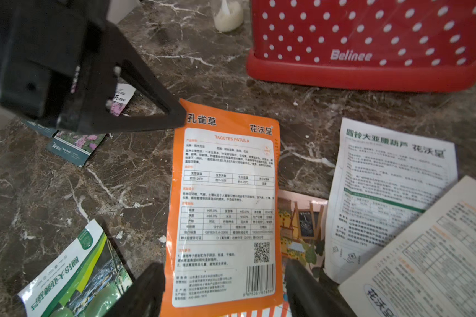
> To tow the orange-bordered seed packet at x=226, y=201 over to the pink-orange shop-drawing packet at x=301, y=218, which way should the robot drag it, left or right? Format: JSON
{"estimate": "right"}
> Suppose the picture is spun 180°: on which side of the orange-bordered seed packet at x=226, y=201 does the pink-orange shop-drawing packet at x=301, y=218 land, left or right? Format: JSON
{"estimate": "left"}
